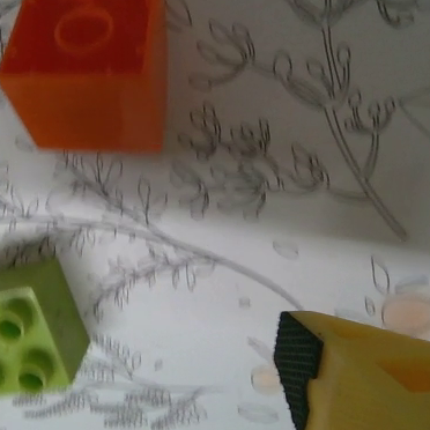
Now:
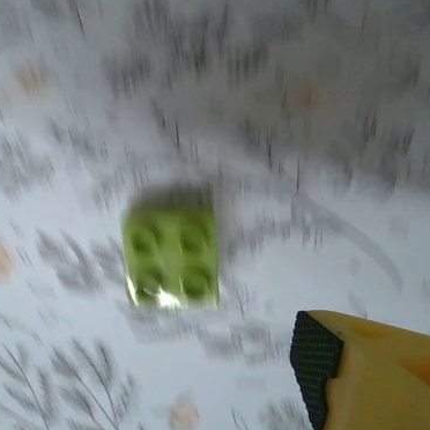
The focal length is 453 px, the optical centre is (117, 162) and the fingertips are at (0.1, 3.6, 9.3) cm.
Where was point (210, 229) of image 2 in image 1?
[43, 299]
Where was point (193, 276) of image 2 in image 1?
[31, 361]
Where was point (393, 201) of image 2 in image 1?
[269, 215]
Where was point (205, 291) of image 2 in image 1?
[46, 375]
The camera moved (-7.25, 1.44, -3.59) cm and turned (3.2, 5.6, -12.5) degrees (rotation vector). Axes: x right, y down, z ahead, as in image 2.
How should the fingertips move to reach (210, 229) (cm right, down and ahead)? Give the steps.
In image 1: (43, 299)
Lens distortion: small
With the camera's turn undone = (43, 299) rotated by (-3.2, -5.6, 12.5) degrees = (-37, 305)
Parallax in x = -37 − 210 = -247 px
Pixels from centre = -37 − 117 = -154 px
Depth = (focal length × move right − pixels from centre × move ahead) ÷ parallax = (453 × (-7.25) − (-154) × (-3.59)) ÷ (-247) = (-3284.25 − 552.86) ÷ (-247) = -3837.11 ÷ (-247) = 15.5 cm
Right of the camera = (x − centre x) × depth ÷ focal length = (210 − 117) × 15.5 ÷ 453 = 3.2 cm
Down from the camera = (y − centre y) × depth ÷ focal length = (229 − 162) × 15.5 ÷ 453 = 2.3 cm
Offset = (right, down, depth) − fingertips = (3.2, 2.3, 15.5) − (0.1, 3.6, 9.3) = (3.1, -1.3, 6.2) cm
Between the fingers? no
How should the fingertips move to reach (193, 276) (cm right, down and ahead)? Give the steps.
In image 1: (31, 361)
Lens distortion: small
With the camera's turn undone = (31, 361) rotated by (-3.2, -5.6, 12.5) degrees = (-65, 368)
Parallax in x = -65 − 193 = -258 px
Pixels from centre = -65 − 117 = -182 px
Depth = (focal length × move right − pixels from centre × move ahead) ÷ parallax = (453 × (-7.25) − (-182) × (-3.59)) ÷ (-258) = (-3284.25 − 653.38) ÷ (-258) = -3937.63 ÷ (-258) = 15.3 cm
Right of the camera = (x − centre x) × depth ÷ focal length = (193 − 117) × 15.3 ÷ 453 = 2.6 cm
Down from the camera = (y − centre y) × depth ÷ focal length = (276 − 162) × 15.3 ÷ 453 = 3.9 cm
Offset = (right, down, depth) − fingertips = (2.6, 3.9, 15.3) − (0.1, 3.6, 9.3) = (2.5, 0.3, 6.0) cm
Between the fingers? no
